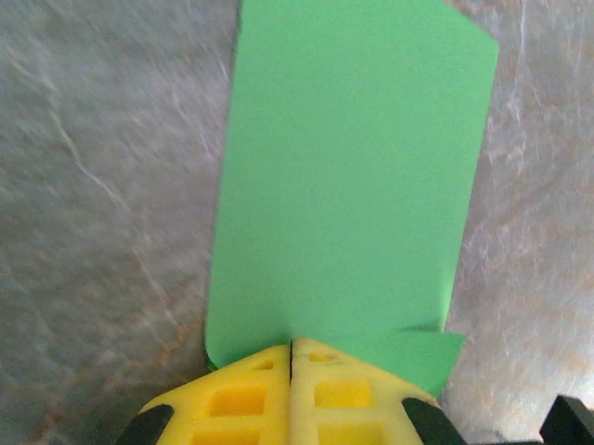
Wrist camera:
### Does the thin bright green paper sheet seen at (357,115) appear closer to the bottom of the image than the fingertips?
no

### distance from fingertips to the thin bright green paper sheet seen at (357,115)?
approximately 0.066 m

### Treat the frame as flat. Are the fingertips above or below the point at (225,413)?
above

